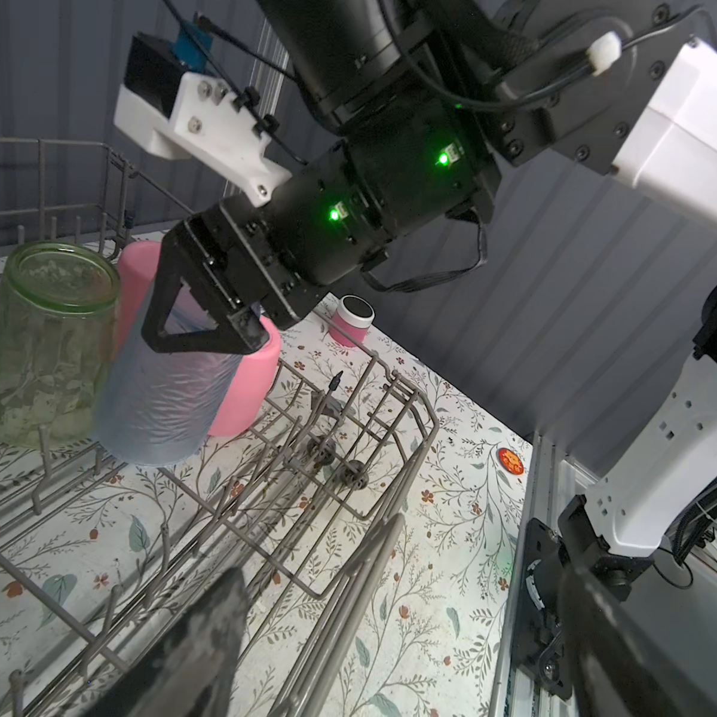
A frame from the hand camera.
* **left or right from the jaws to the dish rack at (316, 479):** left
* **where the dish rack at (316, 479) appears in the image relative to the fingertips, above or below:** above
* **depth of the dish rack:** 17.9 in
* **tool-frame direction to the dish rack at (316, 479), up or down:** down
